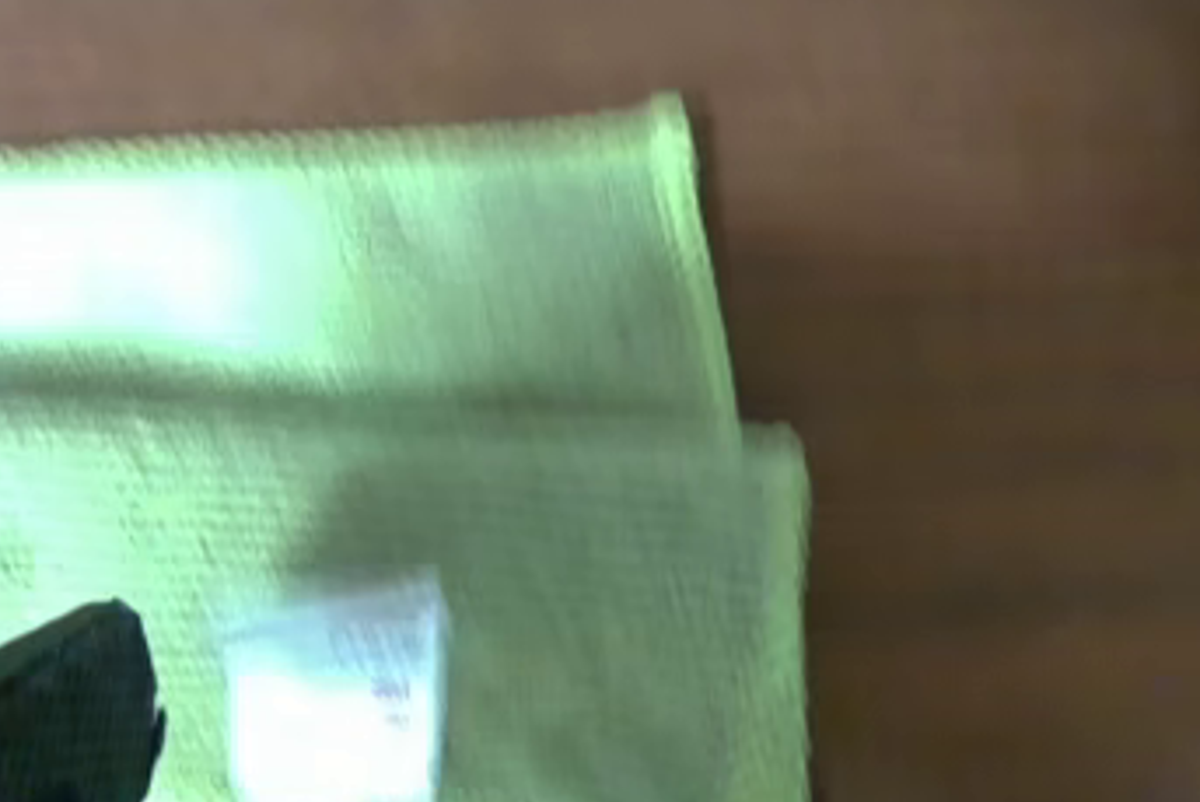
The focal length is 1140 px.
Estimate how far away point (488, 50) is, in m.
0.158
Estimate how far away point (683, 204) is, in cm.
14.9
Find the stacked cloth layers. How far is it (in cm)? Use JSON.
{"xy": [117, 372], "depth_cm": 14.8}
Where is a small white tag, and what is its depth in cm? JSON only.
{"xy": [330, 695], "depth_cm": 13.5}
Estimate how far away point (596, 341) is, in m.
0.146
